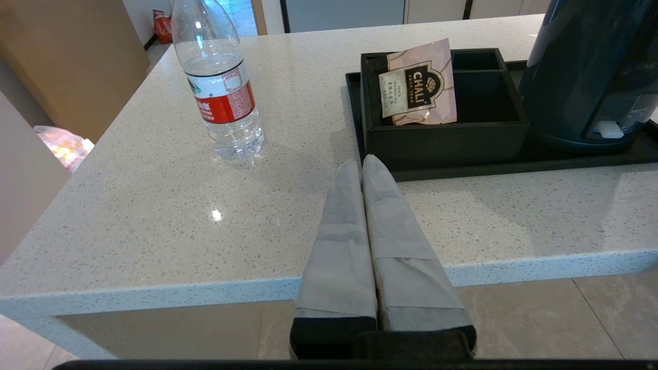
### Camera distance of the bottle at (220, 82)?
Approximately 32.1 cm

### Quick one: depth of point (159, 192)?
Approximately 38.3 cm

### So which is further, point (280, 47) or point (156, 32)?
Point (156, 32)

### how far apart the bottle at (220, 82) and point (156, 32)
Approximately 335.8 cm

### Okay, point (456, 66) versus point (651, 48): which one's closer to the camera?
Point (651, 48)

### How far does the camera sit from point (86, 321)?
Approximately 34.1 cm

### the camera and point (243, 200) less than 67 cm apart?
Yes

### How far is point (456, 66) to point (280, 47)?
Approximately 39.2 cm

